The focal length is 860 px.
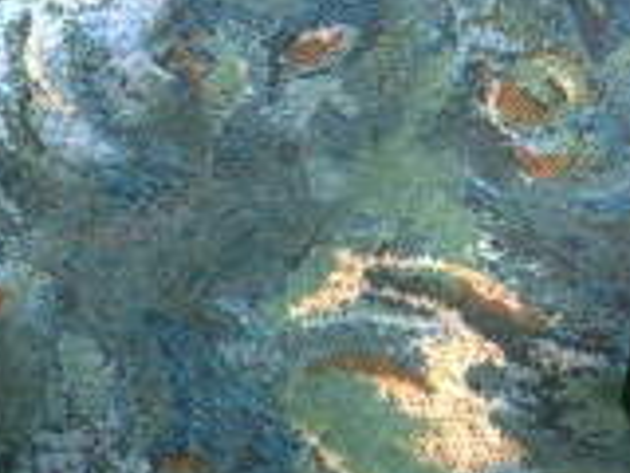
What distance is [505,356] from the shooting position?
3.83 inches

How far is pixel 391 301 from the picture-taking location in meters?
0.110

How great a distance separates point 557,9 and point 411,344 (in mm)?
58

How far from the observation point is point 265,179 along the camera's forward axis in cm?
10.7

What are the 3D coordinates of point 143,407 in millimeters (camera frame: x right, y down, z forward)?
(-19, 18, 91)

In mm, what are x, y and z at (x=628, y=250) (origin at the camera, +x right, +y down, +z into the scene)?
(36, 1, 104)

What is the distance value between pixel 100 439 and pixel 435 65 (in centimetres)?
7.0

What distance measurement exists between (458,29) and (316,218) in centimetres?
4.2

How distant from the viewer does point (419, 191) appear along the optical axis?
0.109 metres

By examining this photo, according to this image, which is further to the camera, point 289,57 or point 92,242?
point 289,57

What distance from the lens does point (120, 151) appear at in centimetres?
10.1

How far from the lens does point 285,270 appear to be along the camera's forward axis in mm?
100

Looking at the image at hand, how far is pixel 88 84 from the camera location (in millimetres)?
108

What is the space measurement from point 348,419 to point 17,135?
0.051 m

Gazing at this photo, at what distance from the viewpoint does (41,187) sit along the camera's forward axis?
98 mm

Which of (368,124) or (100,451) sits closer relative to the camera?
(100,451)

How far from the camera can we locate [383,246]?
11.1 cm

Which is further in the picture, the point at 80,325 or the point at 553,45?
the point at 553,45

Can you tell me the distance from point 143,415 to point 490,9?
0.077m

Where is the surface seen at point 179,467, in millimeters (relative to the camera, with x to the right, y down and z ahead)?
(-14, 24, 89)

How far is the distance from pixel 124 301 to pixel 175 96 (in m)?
0.033
